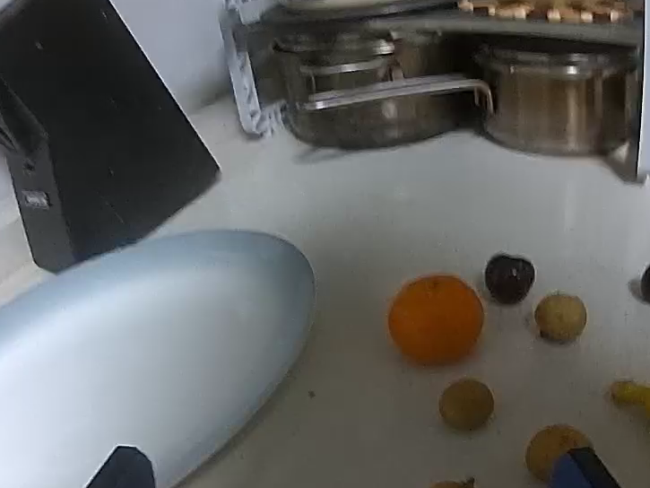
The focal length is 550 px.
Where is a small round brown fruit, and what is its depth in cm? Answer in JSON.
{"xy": [465, 404], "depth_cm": 23.7}
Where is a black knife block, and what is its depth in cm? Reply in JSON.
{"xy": [117, 161], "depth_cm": 39.1}
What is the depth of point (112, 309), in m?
0.354
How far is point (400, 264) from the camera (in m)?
0.356
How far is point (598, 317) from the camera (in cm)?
28.9
